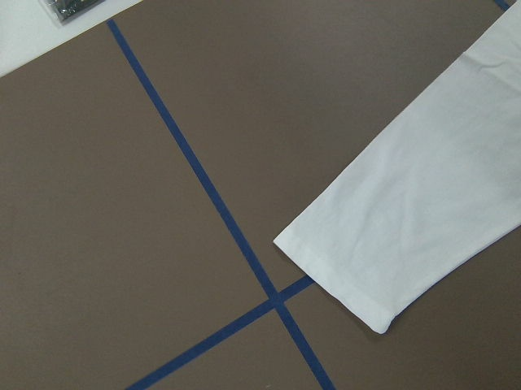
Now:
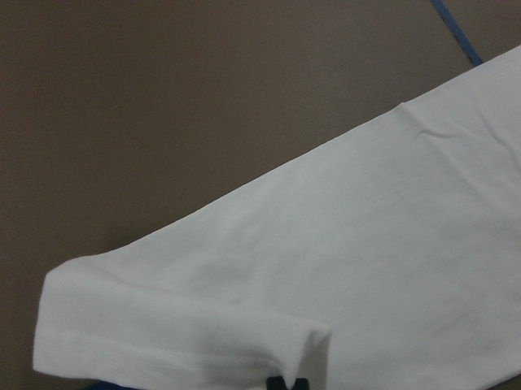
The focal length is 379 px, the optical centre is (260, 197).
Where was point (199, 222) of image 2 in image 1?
[367, 156]
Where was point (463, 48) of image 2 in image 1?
[493, 0]
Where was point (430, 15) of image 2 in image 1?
out of view
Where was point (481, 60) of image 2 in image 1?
[508, 5]
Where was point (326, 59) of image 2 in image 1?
[405, 36]
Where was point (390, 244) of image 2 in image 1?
[480, 140]
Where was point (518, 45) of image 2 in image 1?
out of view
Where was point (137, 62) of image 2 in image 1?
[292, 72]
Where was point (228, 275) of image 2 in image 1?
[394, 180]
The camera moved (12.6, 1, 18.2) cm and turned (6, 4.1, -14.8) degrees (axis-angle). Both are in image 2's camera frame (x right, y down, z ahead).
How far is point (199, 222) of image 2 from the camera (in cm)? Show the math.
Same point in image 1: (367, 156)
Lens distortion: small
With the camera's turn undone = (367, 156) rotated by (-6, -4.1, 14.8) degrees = (340, 220)
Disparity in x = 340 - 199 = 141 px
Pixels from centre = 340 - 260 = 80 px
Depth = (focal length × move right - pixels from centre × move ahead) / disparity = (379 × 12.6 - 80 × 18.2) / 141 = (4775.4 - 1456) / 141 = 3319.4 / 141 = 23.5 cm
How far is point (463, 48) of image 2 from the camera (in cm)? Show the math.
Same point in image 1: (493, 0)
Lens distortion: small
With the camera's turn undone = (493, 0) rotated by (-6, -4.1, 14.8) degrees = (483, 111)
Disparity in y = 111 - 48 = 63 px
Pixels from centre = 111 - 197 = -86 px
Depth = (focal length × move down - pixels from centre × move ahead) / disparity = (379 × 1 - (-86) × 18.2) / 63 = (379 - (-1565.2)) / 63 = 1944.2 / 63 = 30.9 cm
